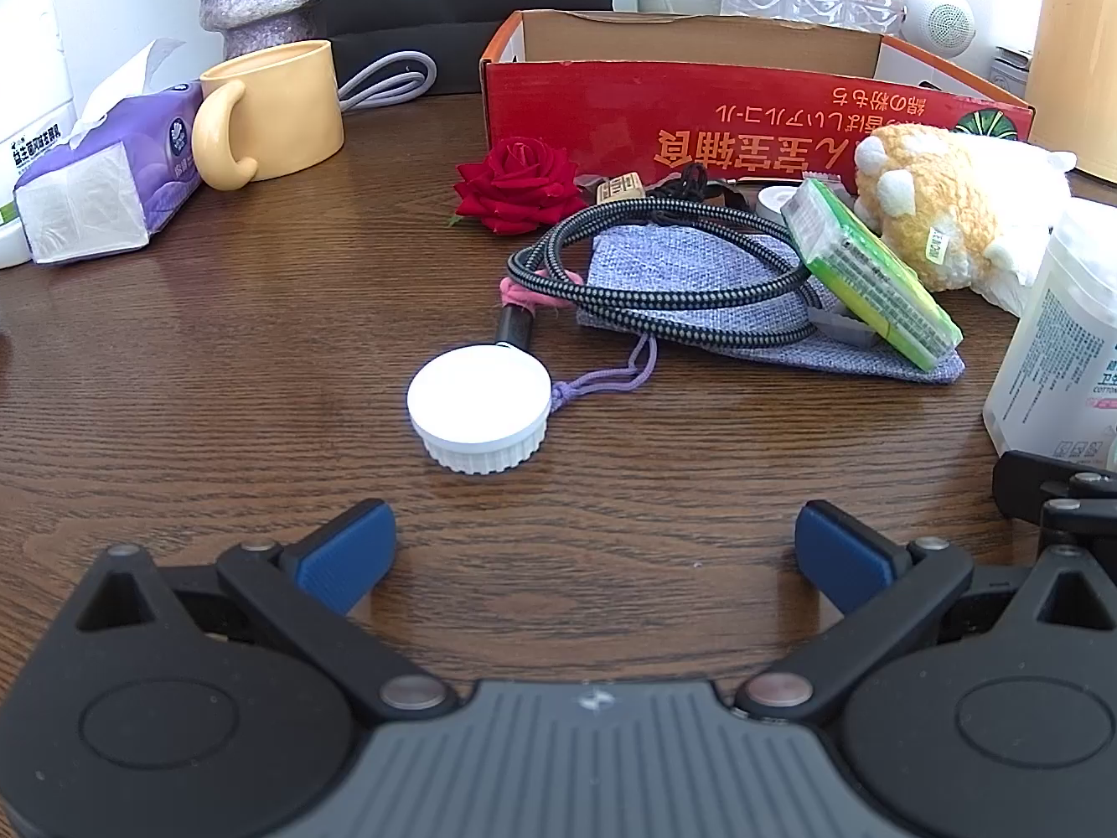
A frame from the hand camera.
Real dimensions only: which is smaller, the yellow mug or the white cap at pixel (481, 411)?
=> the white cap
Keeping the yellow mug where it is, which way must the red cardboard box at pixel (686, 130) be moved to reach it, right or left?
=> left
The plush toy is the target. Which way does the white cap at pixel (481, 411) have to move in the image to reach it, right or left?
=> right
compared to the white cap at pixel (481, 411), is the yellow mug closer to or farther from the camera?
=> farther
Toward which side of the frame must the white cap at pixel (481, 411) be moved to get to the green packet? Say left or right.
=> right
